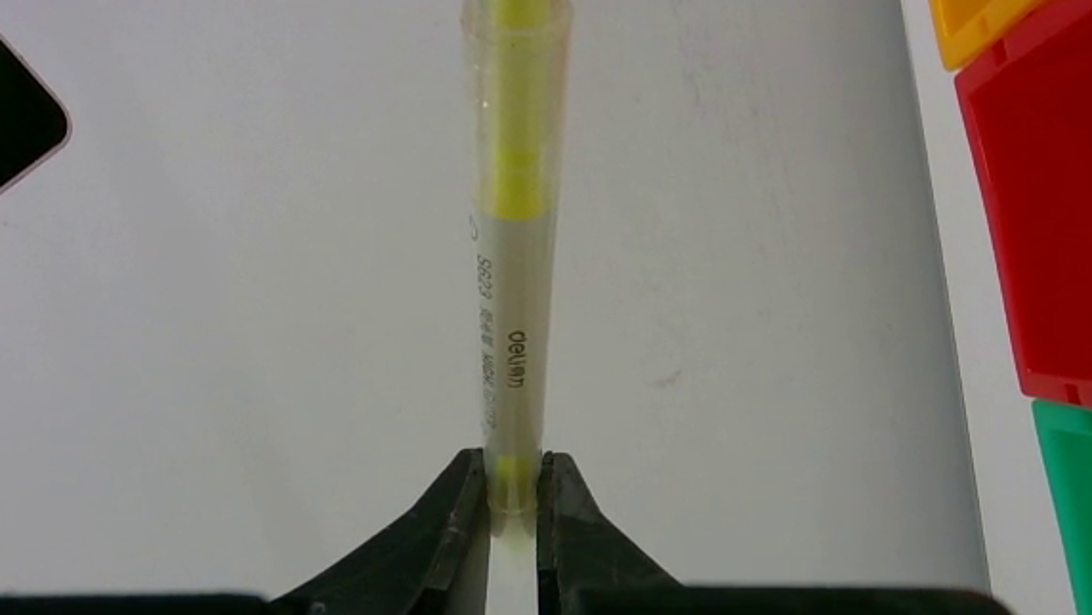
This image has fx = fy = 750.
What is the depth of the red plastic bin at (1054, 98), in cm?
23.1
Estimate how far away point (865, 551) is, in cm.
64.9
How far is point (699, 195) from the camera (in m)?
0.57
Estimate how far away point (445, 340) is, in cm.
58.9
